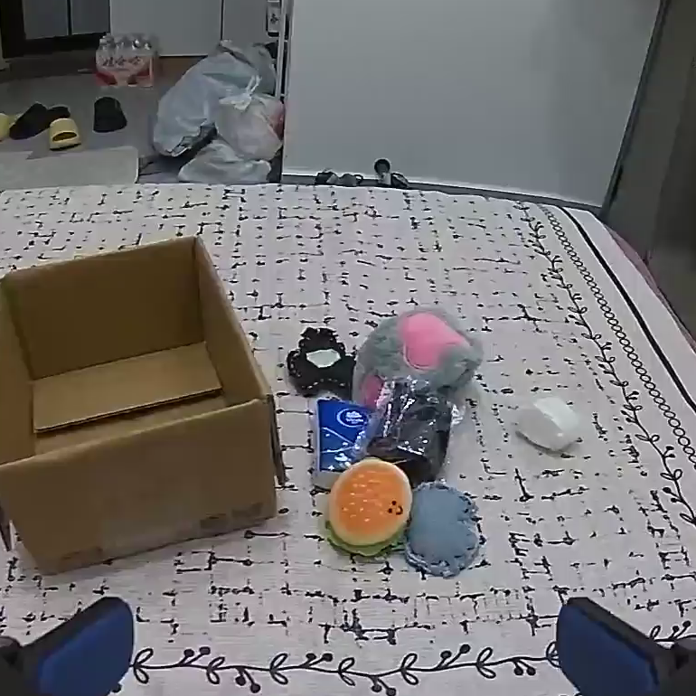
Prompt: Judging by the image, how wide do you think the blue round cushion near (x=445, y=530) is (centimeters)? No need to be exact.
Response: around 5cm

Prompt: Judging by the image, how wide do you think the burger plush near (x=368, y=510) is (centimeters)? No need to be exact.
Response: around 5cm

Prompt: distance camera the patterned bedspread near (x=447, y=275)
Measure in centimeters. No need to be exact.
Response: around 64cm

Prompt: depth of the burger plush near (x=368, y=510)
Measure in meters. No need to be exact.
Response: around 0.39m

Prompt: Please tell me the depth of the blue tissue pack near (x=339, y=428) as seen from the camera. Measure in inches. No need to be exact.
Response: around 18in

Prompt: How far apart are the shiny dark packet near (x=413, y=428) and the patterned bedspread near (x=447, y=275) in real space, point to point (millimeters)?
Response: around 268mm

